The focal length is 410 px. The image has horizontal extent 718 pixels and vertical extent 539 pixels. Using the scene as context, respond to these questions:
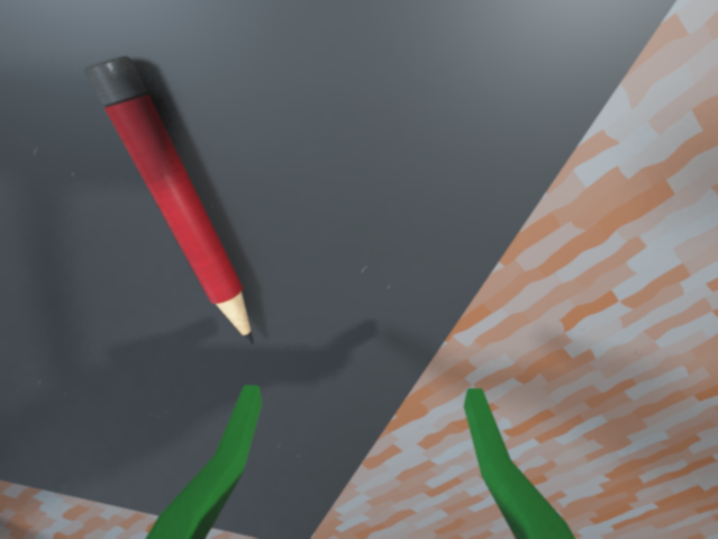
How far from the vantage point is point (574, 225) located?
7.32 inches

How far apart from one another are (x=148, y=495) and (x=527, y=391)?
0.286 metres

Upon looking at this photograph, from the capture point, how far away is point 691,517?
0.307 metres

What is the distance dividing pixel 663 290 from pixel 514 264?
0.253ft

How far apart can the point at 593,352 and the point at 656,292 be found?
4.5cm

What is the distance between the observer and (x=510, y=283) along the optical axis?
203 millimetres

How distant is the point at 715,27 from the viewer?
0.145 meters

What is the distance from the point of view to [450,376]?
0.780 ft

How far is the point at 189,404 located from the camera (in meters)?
0.256

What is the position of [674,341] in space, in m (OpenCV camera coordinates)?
(0.169, 0.038, 0.220)

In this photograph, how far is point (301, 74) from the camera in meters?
0.156

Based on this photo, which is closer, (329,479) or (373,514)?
(329,479)

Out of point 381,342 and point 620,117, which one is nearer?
point 620,117

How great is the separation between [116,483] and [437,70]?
0.347 meters

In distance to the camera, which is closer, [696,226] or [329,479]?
[696,226]

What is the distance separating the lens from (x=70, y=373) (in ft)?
0.803

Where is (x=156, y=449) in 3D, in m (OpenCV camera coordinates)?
(-0.138, 0.123, 0.281)

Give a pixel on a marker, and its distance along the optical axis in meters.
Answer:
(169, 182), 0.164 meters
